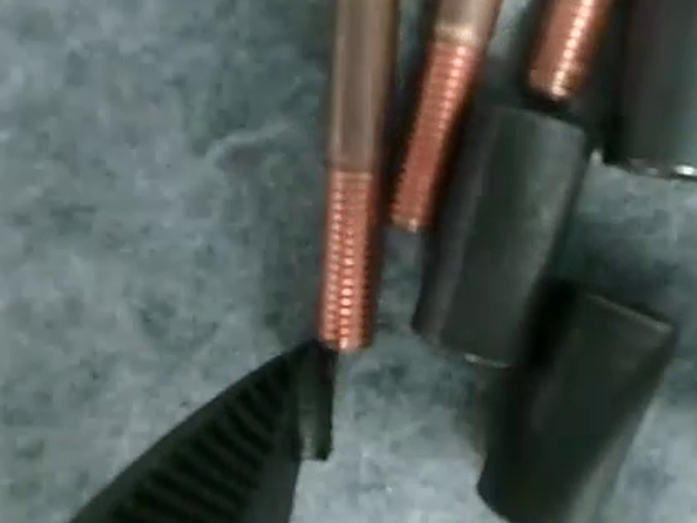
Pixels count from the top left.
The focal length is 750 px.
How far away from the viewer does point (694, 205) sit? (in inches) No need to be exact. 4 inches
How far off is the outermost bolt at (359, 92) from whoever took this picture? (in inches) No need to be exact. 4 inches
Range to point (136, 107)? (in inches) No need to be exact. 4 inches
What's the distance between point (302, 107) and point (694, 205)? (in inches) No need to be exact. 2 inches
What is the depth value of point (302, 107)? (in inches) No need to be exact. 4 inches
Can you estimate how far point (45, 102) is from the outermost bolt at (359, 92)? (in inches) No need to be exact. 2 inches
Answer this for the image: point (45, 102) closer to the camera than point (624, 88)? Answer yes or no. No
